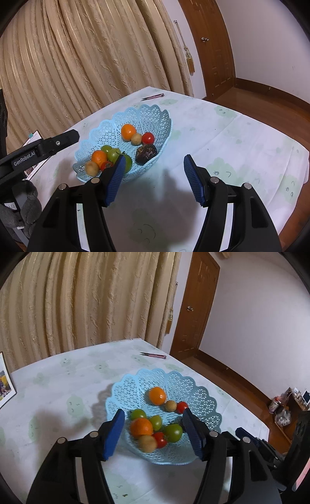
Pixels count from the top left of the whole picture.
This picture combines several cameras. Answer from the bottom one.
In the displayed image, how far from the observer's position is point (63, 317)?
0.45 m

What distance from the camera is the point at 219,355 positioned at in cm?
211.2

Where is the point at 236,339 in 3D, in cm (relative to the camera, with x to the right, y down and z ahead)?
(155.1, -76.2, 174.4)

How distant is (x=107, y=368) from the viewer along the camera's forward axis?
1.129ft

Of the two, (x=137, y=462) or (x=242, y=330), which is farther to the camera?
(x=242, y=330)

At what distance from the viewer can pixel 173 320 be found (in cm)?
135.8

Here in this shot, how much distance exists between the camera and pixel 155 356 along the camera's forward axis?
17.99 inches

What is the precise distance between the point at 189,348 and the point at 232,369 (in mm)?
981

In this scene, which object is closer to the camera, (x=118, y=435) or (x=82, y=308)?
(x=118, y=435)

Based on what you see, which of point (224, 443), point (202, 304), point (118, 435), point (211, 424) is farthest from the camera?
point (202, 304)

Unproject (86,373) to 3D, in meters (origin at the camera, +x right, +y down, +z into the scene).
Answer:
(-0.196, -0.020, 0.307)

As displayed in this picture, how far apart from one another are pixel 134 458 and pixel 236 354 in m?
2.41

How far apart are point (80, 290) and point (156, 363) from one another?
62.8 centimetres

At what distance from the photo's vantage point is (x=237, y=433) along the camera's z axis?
161mm

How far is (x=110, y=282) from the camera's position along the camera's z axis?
20.41 inches

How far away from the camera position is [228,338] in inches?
72.73

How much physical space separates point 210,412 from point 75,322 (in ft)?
2.67
